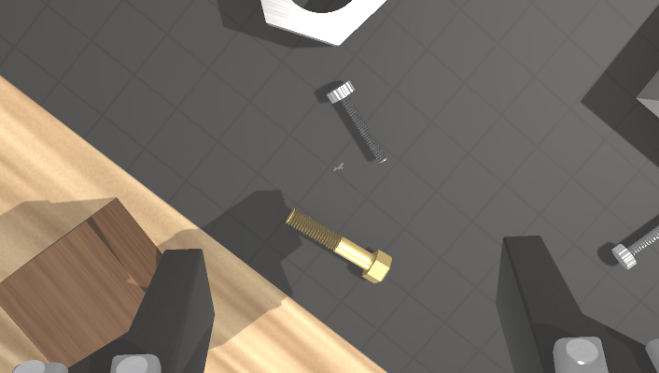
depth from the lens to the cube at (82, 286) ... 6.8 inches.
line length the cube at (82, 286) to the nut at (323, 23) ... 3.4 inches.
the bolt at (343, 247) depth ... 7.7 inches.
